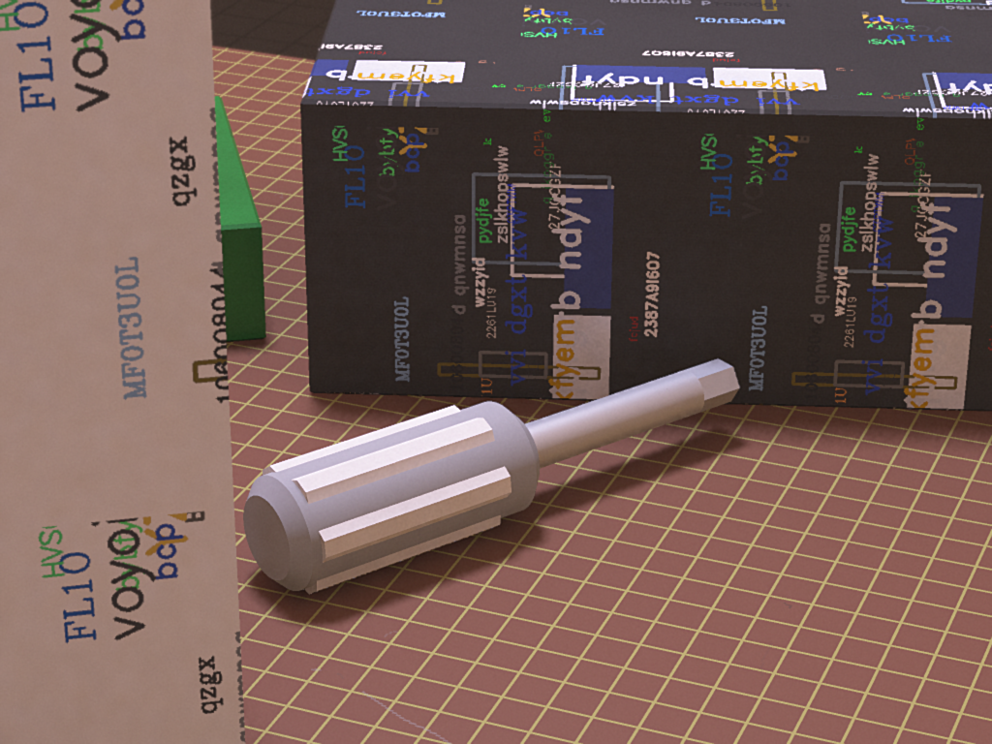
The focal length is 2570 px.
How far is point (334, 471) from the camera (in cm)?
47.3
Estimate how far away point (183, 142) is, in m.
0.338
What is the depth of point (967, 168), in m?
0.523
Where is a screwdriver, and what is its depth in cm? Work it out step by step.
Position in the image: (440, 478)
Endpoints: (474, 406), (510, 513)
Apparent size = √((510 − 474)² + (513 − 406)²) = 113 px
Actual size ≈ 2.2 cm
Depth = focal length × actual size ÷ apparent size = 2570 × 2.2 ÷ 113 = 50.0 cm
